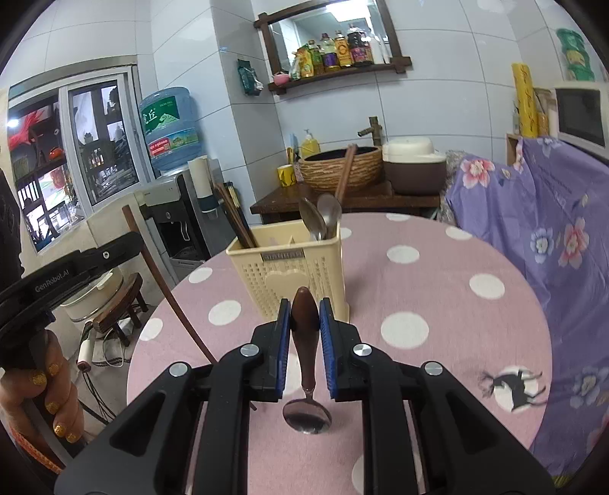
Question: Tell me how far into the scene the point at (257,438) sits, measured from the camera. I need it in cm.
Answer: 19.9

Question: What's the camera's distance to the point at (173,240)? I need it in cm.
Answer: 106.6

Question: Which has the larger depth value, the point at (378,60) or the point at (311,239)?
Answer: point at (378,60)

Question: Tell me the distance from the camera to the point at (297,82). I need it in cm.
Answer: 100.1

